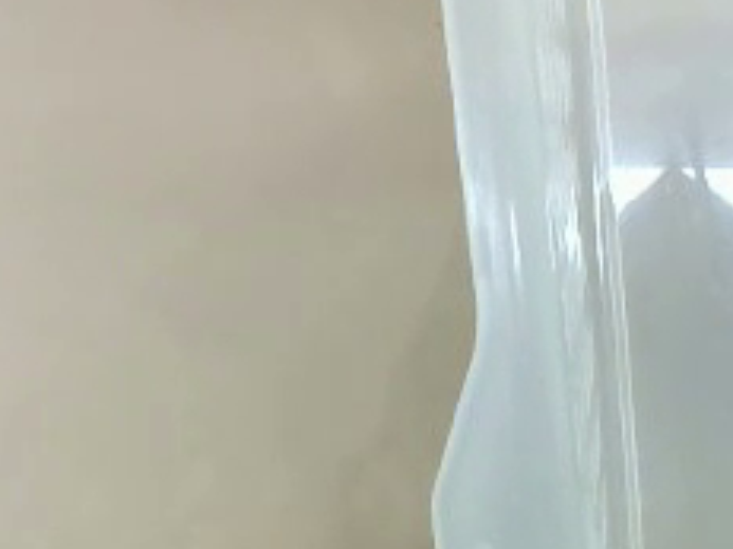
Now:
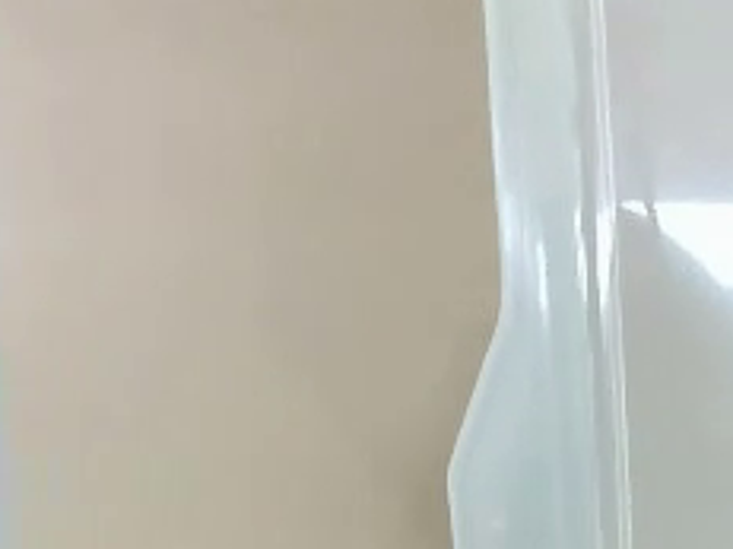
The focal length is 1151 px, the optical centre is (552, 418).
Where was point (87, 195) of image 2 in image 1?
out of view
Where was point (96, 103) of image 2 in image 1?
out of view
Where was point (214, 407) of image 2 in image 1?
out of view
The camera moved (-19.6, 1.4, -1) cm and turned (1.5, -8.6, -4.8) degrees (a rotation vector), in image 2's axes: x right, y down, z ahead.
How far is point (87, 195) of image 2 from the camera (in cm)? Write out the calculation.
In image 1: out of view, so can't triangulate
Depth by eye ≈ 25.5 cm
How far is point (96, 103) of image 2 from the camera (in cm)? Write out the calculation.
In image 1: out of view, so can't triangulate
Depth by eye ≈ 24.9 cm
